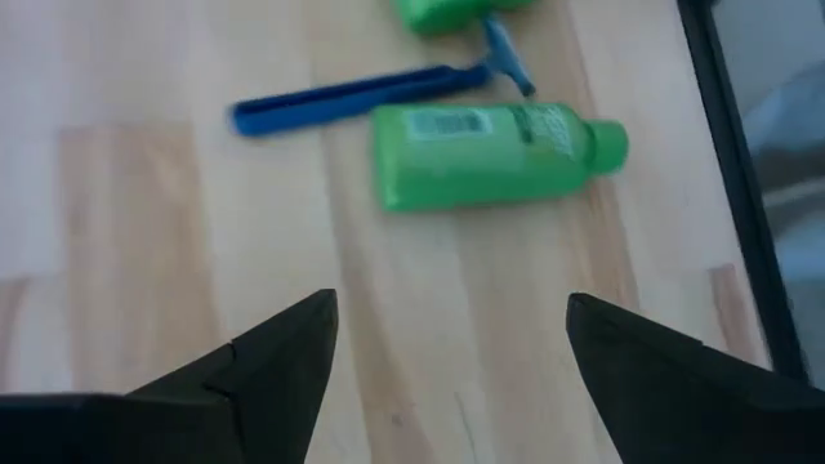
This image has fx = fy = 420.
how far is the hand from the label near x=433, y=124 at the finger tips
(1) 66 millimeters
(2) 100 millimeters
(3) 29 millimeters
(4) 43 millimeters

(1)

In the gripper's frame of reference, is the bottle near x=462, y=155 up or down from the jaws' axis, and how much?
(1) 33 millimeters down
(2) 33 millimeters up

(2)

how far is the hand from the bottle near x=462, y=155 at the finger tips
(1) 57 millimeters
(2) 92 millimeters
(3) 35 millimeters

(1)

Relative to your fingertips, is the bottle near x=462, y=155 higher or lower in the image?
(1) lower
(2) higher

(2)

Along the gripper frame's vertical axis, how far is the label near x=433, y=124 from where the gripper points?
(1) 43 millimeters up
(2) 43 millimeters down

(1)

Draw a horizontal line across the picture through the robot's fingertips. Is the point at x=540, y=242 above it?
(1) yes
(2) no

(1)

